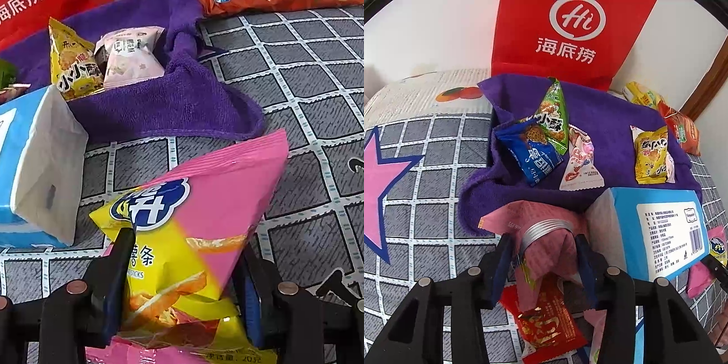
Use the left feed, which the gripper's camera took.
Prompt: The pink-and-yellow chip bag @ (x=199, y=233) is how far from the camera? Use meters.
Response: It's roughly 0.082 meters from the lens.

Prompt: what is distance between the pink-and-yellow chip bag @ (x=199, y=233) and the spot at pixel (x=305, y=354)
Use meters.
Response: About 0.048 meters apart.

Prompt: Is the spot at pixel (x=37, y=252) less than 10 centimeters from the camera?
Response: No.

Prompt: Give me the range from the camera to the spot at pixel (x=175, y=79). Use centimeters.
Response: Approximately 15.4 centimeters.

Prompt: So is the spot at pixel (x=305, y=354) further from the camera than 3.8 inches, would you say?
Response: No.

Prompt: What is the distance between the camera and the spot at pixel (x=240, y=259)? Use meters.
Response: Looks like 0.094 meters.

